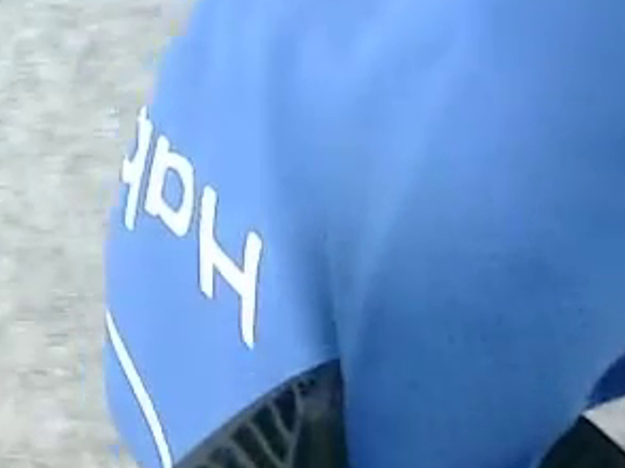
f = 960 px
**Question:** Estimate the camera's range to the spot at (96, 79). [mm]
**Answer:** 291 mm

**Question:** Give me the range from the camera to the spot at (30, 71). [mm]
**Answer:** 297 mm

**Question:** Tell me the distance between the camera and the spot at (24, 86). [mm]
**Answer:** 298 mm

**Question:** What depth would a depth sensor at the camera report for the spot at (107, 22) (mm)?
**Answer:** 289 mm

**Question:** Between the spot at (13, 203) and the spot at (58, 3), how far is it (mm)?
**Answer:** 59 mm

